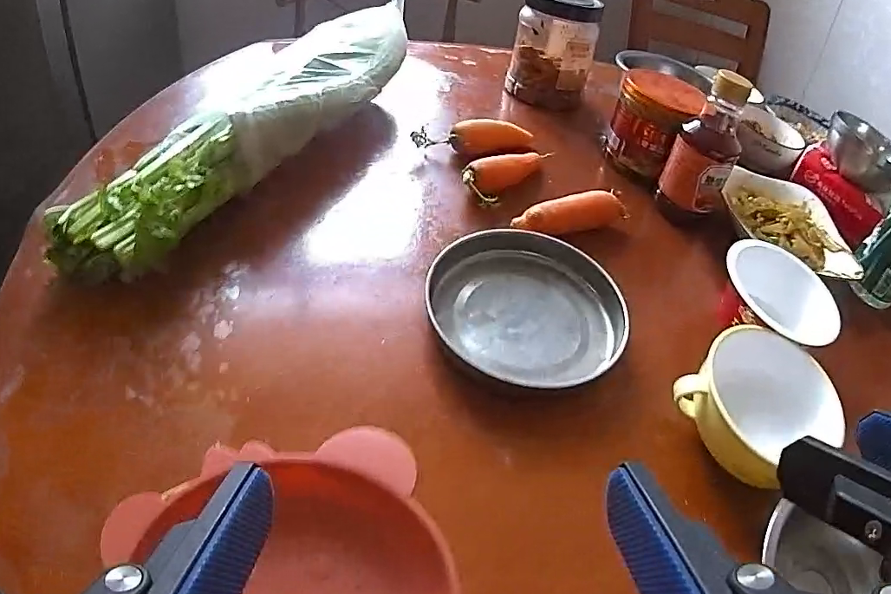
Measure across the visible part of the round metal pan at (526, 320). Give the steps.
Physical size: about 14.1 cm
Edges: (424, 299), (629, 321)
Size in the image = sqrt((629 - 424)^2 + (321 - 299)^2) = 206 px
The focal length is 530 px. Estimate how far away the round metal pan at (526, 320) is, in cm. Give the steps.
Depth = focal length * physical size / size in the image = 530 * 14.1 / 206 = 36.3 cm
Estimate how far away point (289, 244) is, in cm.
38.6
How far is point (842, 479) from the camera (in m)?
0.100
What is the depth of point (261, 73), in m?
0.459
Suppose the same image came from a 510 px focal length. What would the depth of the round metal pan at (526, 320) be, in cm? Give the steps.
Depth = focal length * physical size / size in the image = 510 * 14.1 / 206 = 34.9 cm
